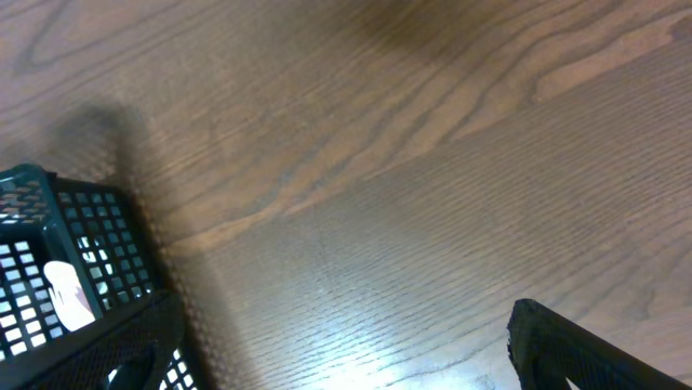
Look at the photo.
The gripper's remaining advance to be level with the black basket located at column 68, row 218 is 0.15 m.
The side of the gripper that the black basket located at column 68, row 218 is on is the left.
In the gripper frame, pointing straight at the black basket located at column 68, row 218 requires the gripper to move down.
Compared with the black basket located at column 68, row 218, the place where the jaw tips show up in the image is lower.
